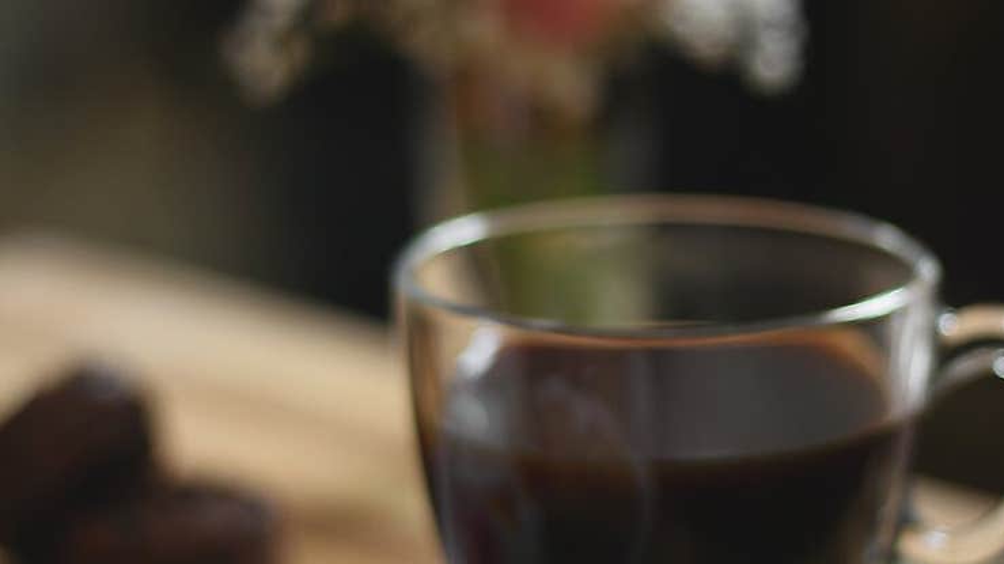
From this vantage point, how far off is the black coffee? In cm, please. Reply in plain English. -> 59.0 cm.
If I'm looking through this camera, how far away is the coffee mug rim? In cm, please. Reply in plain English. -> It's 66.7 cm away.
Do you think the spot at (474,377) or the spot at (518,55) is closer to the camera? Reply in plain English. -> Should be the spot at (474,377).
How far off is the glass mug from whoever took this picture? In cm, please. Reply in plain English. -> Maybe 58.7 cm.
In this picture, how far from the camera is the spot at (823,245)? In cm, please. Reply in plain English. -> Maybe 65.2 cm.
How far is the spot at (728,246) from me, looking through this camera? In cm, please. Reply in plain English. -> I'd say 66.5 cm.
Any idea how far the glass mug at pixel (696,469) is from the black coffee at pixel (662,537)? In cm, please. Reply in plain English. -> ~1.3 cm
